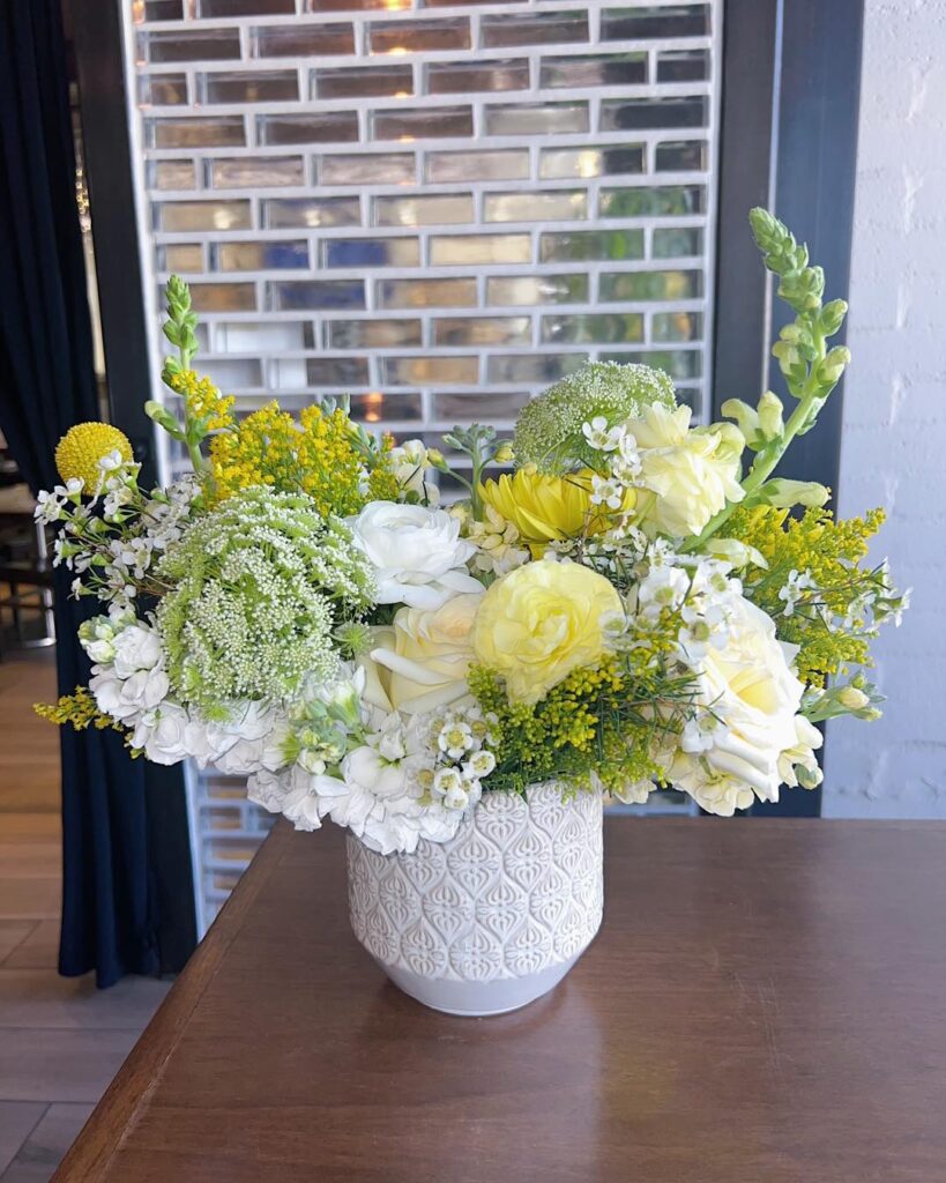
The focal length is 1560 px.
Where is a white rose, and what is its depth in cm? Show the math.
Position in the image: (743, 718)
Endpoints: (724, 815), (761, 610)
Size in pixels = sqrt((761 - 724)^2 + (815 - 610)^2) = 208 px
True size: about 9.2 cm
Distance from the camera = focal length * true size / size in pixels = 1560 * 9.2 / 208 = 69.0 cm
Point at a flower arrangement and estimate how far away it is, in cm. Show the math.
Position in the image: (481, 594)
Endpoints: (84, 624), (888, 577)
Size in pixels = sqrt((888 - 84)^2 + (624 - 577)^2) = 805 px
True size: about 37.0 cm
Distance from the camera = focal length * true size / size in pixels = 1560 * 37.0 / 805 = 71.7 cm
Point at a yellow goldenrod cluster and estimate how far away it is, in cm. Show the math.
Position in the image: (827, 581)
Endpoints: (787, 510), (846, 669)
Size in pixels = sqrt((846 - 787)^2 + (669 - 510)^2) = 170 px
True size: about 8.2 cm
Distance from the camera = focal length * true size / size in pixels = 1560 * 8.2 / 170 = 75.2 cm
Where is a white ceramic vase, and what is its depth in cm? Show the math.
Position in the image: (485, 901)
Endpoints: (374, 955), (601, 845)
Size in pixels = sqrt((601 - 374)^2 + (955 - 845)^2) = 252 px
True size: about 12.5 cm
Distance from the camera = focal length * true size / size in pixels = 1560 * 12.5 / 252 = 77.4 cm
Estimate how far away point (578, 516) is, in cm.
75.2
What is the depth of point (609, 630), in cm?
68.4
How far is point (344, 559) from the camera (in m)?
0.69
